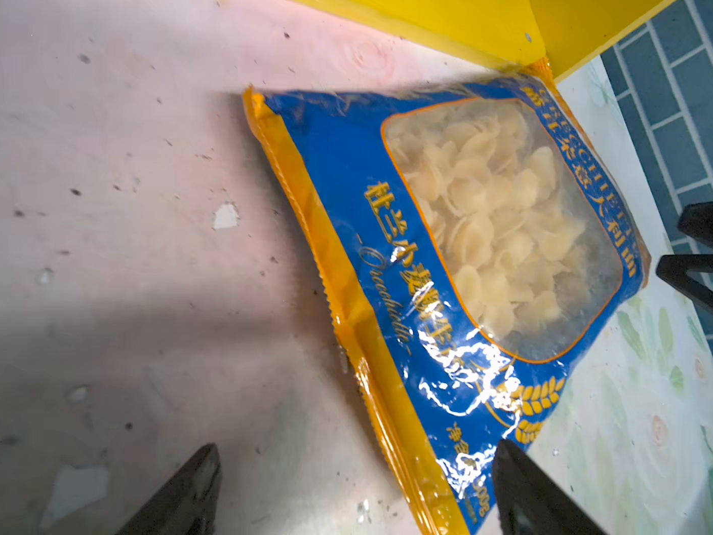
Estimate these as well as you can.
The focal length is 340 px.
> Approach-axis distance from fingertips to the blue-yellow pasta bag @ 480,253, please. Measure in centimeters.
7.9 centimeters.
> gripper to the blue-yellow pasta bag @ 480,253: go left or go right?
Right.
